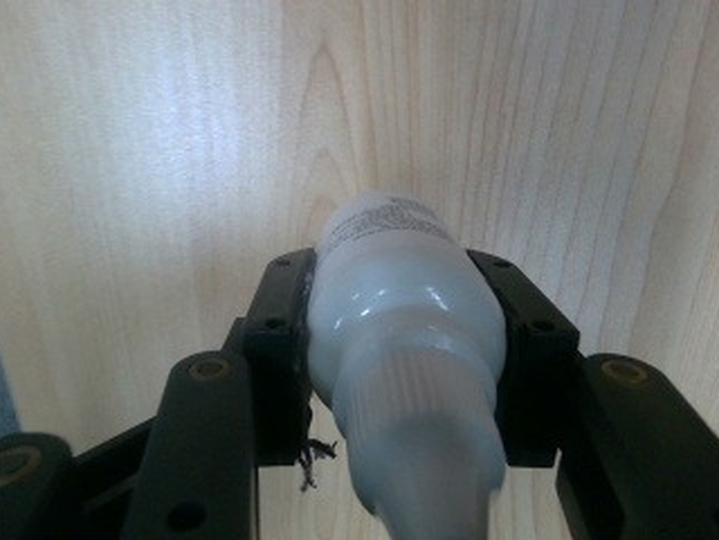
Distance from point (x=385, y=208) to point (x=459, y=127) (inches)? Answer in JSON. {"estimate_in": 2.6}
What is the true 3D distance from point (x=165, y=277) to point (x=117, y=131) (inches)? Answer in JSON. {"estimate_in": 2.0}
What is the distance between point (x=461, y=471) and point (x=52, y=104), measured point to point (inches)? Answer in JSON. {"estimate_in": 6.2}
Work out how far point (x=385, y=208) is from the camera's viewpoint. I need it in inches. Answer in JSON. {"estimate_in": 4.0}
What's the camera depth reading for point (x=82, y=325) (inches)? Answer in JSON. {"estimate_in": 6.9}
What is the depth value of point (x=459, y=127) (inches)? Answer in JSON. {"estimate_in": 6.1}
